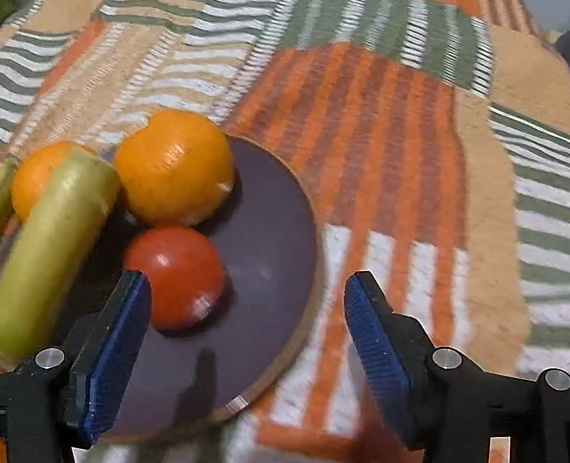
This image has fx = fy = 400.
In this photo, of the red tomato near [177, 274] and the dark round plate near [283, 244], the more distant one is the dark round plate.
distance from the dark round plate near [283, 244] to the red tomato near [177, 274] is roughly 5.8 cm
In the comparison between the pale green squash near [48, 255] and the point at [473, 165], the closer to the camera is the pale green squash near [48, 255].
Seen from the camera, the point at [550, 102] lies at a depth of 30.9 cm.
A straight line from the pale green squash near [48, 255] to the point at [362, 332] would be 13.7 cm long.
